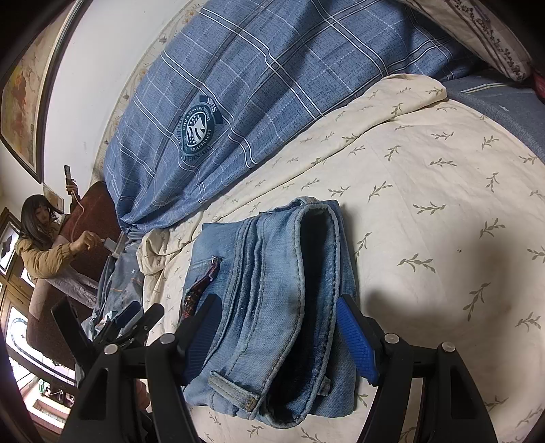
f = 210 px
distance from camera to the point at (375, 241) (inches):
6
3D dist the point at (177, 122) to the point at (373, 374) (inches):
23
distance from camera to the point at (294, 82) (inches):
12
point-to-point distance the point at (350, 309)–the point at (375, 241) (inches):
3
